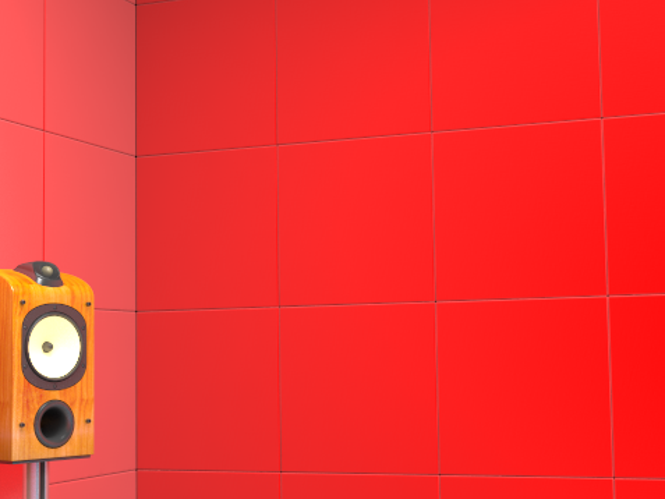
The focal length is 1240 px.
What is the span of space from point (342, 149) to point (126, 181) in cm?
72

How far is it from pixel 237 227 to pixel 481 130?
83 cm

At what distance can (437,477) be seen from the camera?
355 centimetres

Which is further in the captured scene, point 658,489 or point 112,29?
point 112,29

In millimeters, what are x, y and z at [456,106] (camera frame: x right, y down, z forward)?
(364, -418, 3614)

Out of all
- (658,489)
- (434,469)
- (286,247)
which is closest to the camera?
(658,489)

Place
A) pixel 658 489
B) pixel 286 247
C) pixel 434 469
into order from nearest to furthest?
pixel 658 489 < pixel 434 469 < pixel 286 247

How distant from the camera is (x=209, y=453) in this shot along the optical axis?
3828 mm

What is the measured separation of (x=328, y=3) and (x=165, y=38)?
571 mm

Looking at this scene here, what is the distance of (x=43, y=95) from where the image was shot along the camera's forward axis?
3560 mm

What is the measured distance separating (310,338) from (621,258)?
0.96m

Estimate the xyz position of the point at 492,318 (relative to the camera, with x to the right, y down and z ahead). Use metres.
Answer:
(0.46, 0.20, 3.52)

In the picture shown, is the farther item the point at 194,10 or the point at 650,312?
the point at 194,10

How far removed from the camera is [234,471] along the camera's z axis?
379 cm

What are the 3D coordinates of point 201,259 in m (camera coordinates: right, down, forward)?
(-0.41, 0.03, 3.89)

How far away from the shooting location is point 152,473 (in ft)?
12.8

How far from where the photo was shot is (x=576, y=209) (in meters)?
3.46

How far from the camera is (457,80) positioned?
362 cm

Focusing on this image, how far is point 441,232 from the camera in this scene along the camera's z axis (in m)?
3.60

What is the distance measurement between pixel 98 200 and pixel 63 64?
0.42 meters

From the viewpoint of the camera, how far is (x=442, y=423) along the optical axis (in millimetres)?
3556

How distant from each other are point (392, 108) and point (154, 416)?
4.02ft
